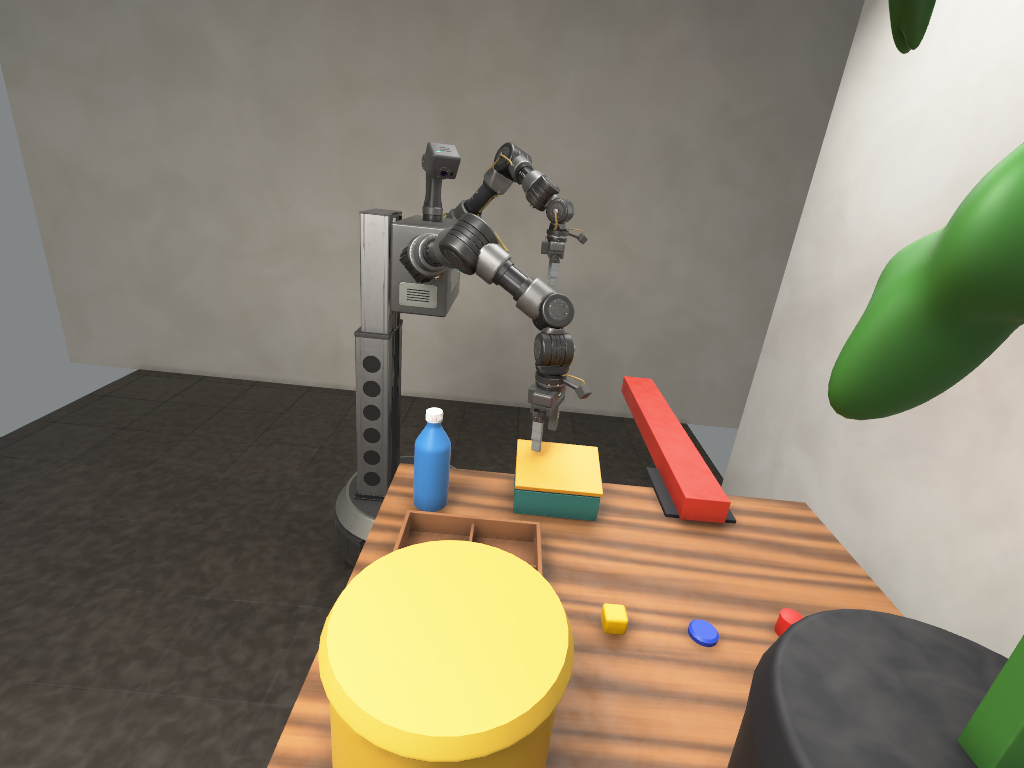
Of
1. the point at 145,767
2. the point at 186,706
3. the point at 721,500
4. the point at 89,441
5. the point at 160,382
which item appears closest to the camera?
the point at 721,500

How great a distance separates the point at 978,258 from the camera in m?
0.269

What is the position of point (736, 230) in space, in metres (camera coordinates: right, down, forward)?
(1.319, -0.902, 3.012)

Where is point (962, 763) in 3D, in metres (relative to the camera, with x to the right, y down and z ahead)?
(0.359, 0.303, 0.409)

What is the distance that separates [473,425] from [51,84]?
2987mm

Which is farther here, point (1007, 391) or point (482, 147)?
point (482, 147)

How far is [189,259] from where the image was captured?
314.3 cm

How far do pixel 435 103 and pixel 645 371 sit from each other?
2018 mm

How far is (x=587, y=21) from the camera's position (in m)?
2.646

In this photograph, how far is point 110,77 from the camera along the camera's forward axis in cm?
278.7

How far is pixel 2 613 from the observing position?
161.5cm

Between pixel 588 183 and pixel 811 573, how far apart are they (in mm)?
2454

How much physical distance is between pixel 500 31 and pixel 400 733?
10.126 ft

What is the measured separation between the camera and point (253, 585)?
1.818 m

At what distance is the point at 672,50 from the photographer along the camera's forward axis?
268.5 cm

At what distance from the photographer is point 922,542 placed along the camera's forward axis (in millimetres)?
1325

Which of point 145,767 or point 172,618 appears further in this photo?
point 172,618

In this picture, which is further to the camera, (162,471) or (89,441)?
(89,441)

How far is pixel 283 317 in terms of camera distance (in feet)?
10.717

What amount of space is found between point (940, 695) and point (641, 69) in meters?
2.997

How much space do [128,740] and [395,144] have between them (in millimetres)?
2768

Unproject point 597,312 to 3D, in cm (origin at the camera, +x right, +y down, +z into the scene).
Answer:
(53.6, -44.8, 321.1)

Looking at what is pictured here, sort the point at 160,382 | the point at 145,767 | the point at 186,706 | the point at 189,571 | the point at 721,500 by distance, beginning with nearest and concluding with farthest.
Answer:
the point at 721,500
the point at 145,767
the point at 186,706
the point at 189,571
the point at 160,382
